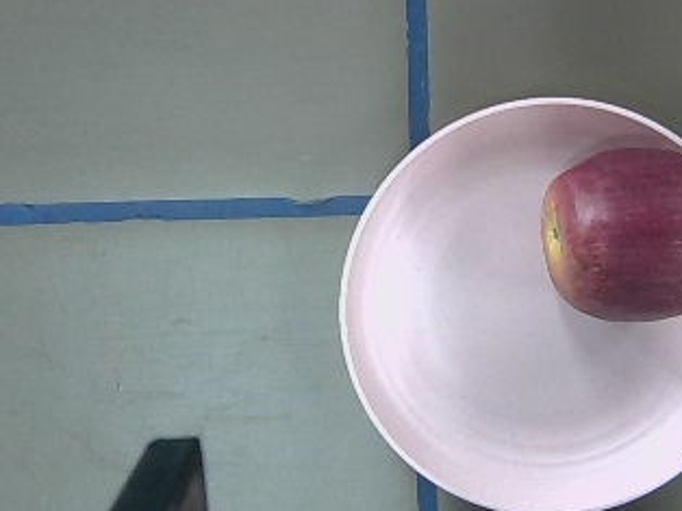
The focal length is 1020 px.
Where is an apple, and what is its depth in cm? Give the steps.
Position in the image: (630, 216)
Edge pixels: (633, 148), (633, 320)
Size in the image = 320 - 148 = 172 px
True size ≈ 7.3 cm
Depth = focal length × true size / size in the image = 1020 × 7.3 / 172 = 43.3 cm
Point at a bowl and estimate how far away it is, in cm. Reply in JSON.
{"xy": [535, 407], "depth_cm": 49.8}
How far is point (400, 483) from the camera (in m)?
0.509
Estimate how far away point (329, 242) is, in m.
0.495
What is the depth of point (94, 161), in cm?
49.0
